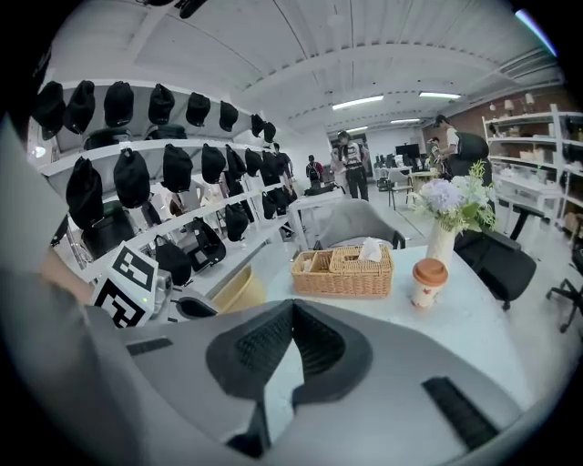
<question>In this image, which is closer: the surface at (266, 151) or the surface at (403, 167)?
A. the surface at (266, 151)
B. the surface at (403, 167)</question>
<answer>A</answer>
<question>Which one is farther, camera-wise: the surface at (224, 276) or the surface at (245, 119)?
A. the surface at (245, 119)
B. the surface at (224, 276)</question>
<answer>A</answer>
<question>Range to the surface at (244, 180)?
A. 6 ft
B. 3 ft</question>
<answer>A</answer>
